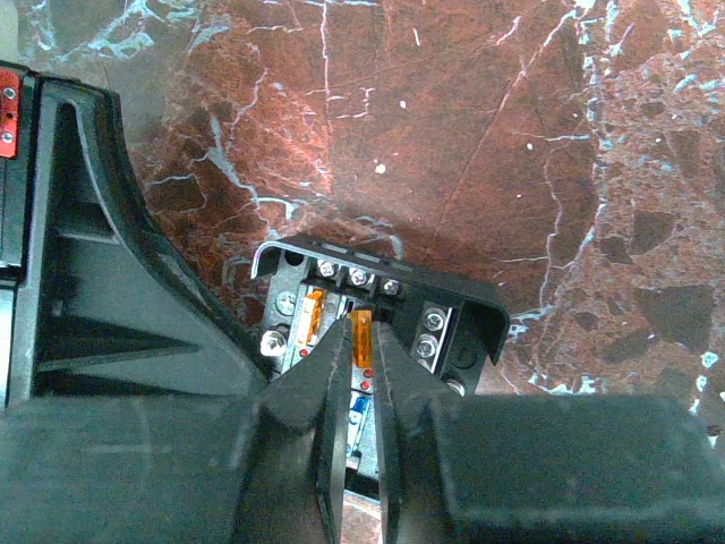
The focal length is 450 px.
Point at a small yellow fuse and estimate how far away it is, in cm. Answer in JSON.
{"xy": [360, 317], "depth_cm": 15.0}
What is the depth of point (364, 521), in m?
0.200
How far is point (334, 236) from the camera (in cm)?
17.8
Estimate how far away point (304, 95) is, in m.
0.170
